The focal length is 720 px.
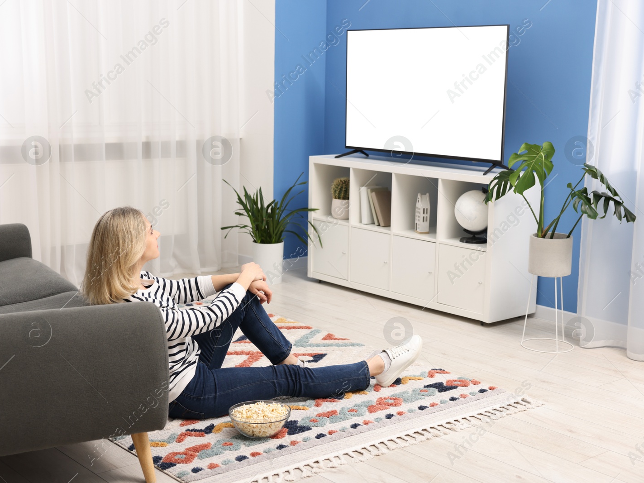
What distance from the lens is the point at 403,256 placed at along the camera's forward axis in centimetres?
412

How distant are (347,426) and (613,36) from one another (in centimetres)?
212

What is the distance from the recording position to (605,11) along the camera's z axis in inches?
129

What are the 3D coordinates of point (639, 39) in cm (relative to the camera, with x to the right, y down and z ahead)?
(139, -89, 319)

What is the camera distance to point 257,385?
2.47 meters

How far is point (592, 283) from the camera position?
3.45m

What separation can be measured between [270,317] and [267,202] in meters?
1.30

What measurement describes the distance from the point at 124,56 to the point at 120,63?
47 mm

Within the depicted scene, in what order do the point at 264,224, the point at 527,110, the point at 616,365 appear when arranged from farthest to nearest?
the point at 264,224 → the point at 527,110 → the point at 616,365

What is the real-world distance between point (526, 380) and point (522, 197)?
3.60ft

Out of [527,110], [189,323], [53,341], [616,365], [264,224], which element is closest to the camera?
[53,341]

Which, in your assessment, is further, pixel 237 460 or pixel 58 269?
pixel 58 269

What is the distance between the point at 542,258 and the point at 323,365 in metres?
1.16

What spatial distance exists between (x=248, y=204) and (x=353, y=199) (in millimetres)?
802

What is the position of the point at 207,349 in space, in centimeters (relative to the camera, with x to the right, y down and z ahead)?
(-40, 38, 252)

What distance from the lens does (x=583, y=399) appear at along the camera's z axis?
9.28 feet

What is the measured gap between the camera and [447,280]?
12.7 feet

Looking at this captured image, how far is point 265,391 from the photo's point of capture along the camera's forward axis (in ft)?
8.18

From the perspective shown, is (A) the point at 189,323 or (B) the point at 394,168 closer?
(A) the point at 189,323

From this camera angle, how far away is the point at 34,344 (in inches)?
69.5

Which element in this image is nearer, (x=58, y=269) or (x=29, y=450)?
(x=29, y=450)

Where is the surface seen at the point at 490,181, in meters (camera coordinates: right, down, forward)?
(0.84, -0.30, 3.60)

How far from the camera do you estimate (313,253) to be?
15.3ft
